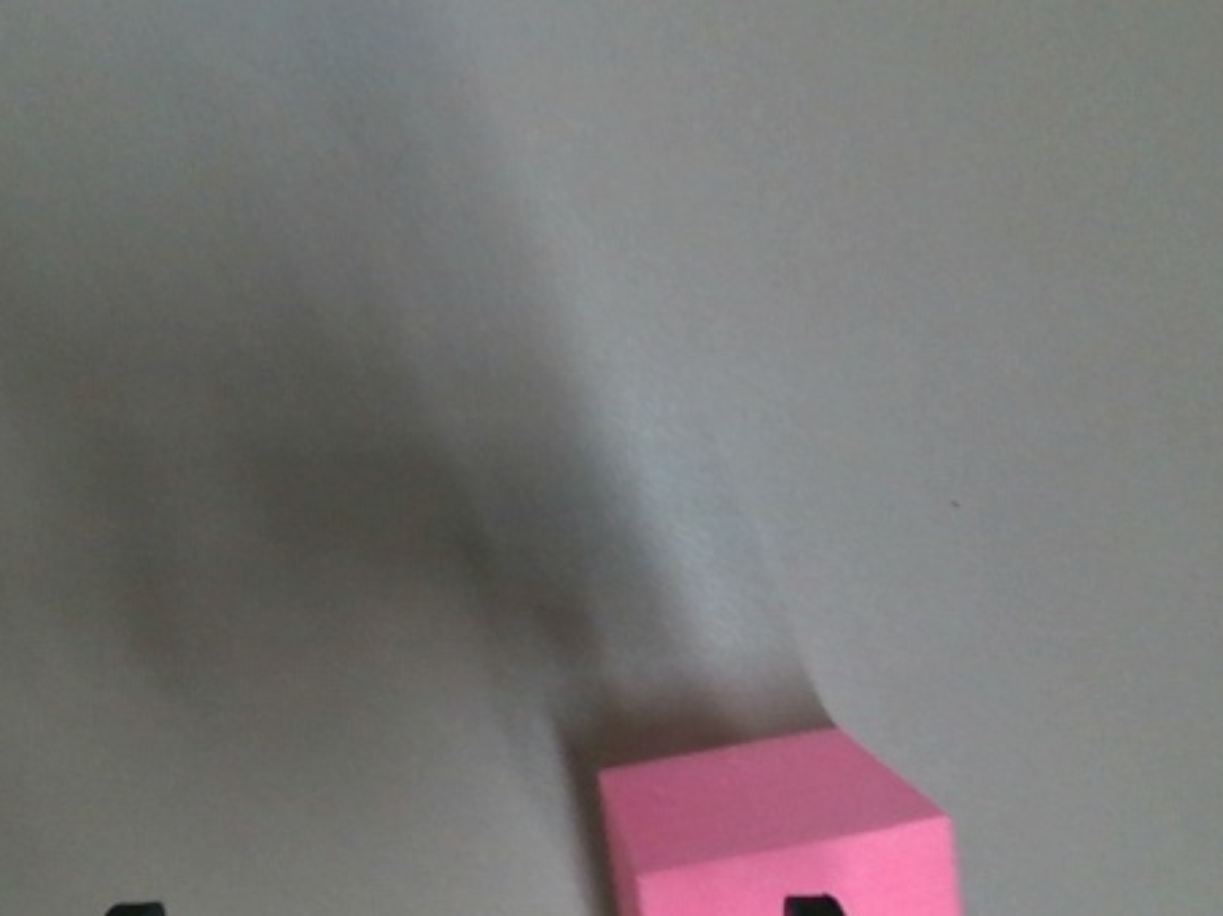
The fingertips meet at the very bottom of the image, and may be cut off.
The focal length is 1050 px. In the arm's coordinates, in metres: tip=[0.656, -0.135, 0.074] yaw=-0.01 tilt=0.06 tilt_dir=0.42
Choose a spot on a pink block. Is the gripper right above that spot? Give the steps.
Pink block: at (747, 825)
Spot straight below the gripper: (480, 758)
Error right in the picture ≈ 0.051 m
Error up in the picture ≈ 0.001 m
Picture right, in the arm's axes = (cos(yaw), sin(yaw)) = (cos(-0.01), sin(-0.01)) = (1.000, -0.010)
Picture up, in the arm's axes = (-sin(yaw), cos(yaw)) = (0.010, 1.000)
Move = error right × picture right + error up × picture up = 0.051 × (1.000, -0.010) + 0.001 × (0.010, 1.000) = (0.051, 0.000) m
Target = tip + move = (0.656, -0.135) + (0.051, 0.000) = (0.707, -0.135) m
Distance to move = √(0.051² + 0.000²) = 0.051 m
Lined up (within 0.02 m)? 0.051 ≥ 0.02, so no
